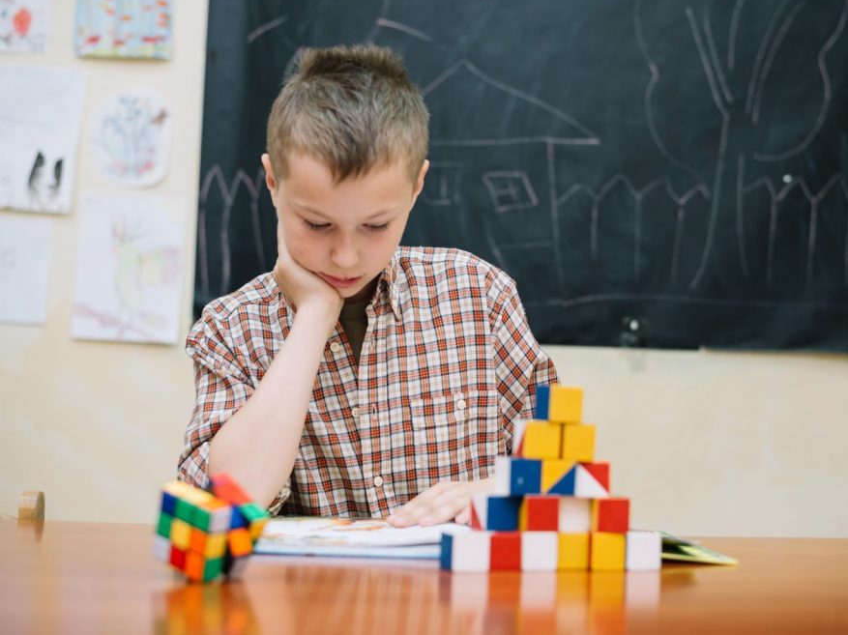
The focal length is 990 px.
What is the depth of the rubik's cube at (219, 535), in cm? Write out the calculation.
Edges: (155, 526), (265, 526)
Physical size ≈ 8.7 cm
Apparent size = 265 - 155 = 110 px
Distance from the camera = focal length · physical size / apparent size = 990 · 8.7 / 110 = 78.3 cm
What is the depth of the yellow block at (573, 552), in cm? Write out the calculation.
Edges: (573, 533), (573, 571)
Physical size ≈ 3.4 cm
Apparent size = 571 - 533 = 38 px
Distance from the camera = focal length · physical size / apparent size = 990 · 3.4 / 38 = 88.6 cm
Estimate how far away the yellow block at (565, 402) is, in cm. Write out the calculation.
Edges: (565, 385), (565, 424)
Physical size ≈ 3.4 cm
Apparent size = 424 - 385 = 39 px
Distance from the camera = focal length · physical size / apparent size = 990 · 3.4 / 39 = 86.3 cm
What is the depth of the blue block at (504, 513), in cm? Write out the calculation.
Edges: (486, 513), (520, 513)
Physical size ≈ 3.0 cm
Apparent size = 520 - 486 = 34 px
Distance from the camera = focal length · physical size / apparent size = 990 · 3.0 / 34 = 87.4 cm
